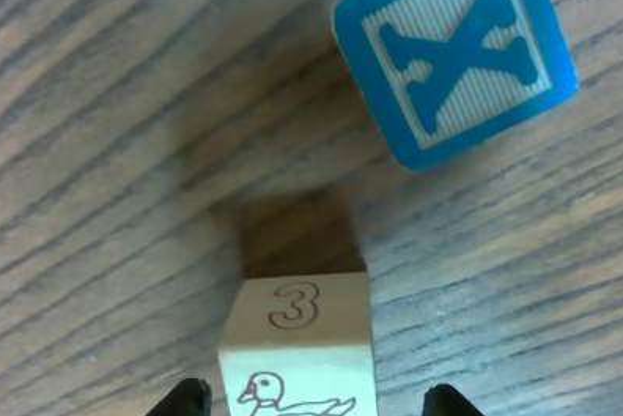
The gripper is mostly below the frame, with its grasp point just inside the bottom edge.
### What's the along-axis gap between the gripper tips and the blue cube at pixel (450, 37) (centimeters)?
The blue cube at pixel (450, 37): 0.9 cm.

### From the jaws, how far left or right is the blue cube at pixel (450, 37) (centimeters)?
1.8 cm right.

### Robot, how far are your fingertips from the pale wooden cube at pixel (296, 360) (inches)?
Roughly 0.4 in.

